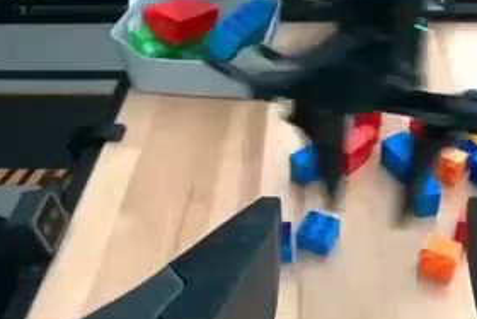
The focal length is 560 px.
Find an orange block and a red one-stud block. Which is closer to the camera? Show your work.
Orange block: at (438, 261), depth ~ 47.7 cm
Red one-stud block: at (179, 19), depth ~ 68.5 cm
Depths: 47.7 < 68.5
Answer: orange block
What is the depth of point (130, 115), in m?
0.68
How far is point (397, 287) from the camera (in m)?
0.49
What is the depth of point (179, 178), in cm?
59.2
